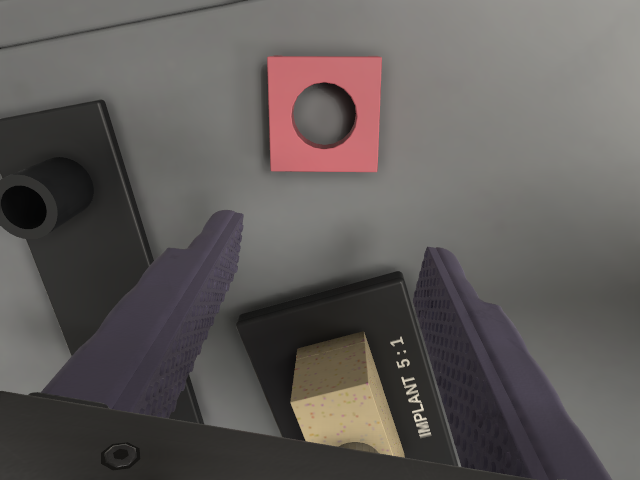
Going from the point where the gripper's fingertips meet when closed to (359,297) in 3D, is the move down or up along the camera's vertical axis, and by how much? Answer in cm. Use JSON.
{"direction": "down", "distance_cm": 2.5}

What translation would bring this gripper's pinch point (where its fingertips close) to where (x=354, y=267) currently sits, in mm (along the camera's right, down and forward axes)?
(16, 9, 102)

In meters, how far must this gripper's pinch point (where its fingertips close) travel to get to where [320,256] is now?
0.100

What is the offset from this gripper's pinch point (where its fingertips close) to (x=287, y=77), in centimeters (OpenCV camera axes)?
(-1.9, -8.3, 4.4)

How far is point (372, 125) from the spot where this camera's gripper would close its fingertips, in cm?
8.2

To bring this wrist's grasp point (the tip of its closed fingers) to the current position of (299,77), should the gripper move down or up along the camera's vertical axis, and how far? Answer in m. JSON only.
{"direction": "up", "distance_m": 0.083}

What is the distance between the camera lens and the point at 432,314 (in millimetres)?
177

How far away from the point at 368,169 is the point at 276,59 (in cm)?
6.8

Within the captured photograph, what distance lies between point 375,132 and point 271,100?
52 mm

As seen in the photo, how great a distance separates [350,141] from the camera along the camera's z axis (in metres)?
0.261

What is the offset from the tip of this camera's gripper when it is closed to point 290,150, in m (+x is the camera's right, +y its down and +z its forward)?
(-0.018, -0.051, 0.055)

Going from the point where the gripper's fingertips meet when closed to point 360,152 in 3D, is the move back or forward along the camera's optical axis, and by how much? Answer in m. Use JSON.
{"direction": "forward", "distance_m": 0.055}

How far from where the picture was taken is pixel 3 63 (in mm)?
277

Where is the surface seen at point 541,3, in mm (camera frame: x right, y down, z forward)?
(107, -114, 259)

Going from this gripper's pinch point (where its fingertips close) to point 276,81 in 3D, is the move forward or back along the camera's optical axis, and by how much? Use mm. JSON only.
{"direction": "forward", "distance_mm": 44}

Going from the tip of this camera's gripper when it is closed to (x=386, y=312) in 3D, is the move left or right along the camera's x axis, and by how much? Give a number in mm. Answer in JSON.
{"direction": "right", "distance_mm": 33}

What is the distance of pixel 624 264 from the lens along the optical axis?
30.4 centimetres

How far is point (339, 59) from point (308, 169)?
0.176 feet

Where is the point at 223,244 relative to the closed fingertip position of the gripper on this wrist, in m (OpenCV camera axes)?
(-0.034, -0.006, -0.038)

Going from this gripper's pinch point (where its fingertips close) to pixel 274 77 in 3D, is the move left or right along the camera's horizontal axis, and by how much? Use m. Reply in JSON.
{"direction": "left", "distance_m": 0.025}
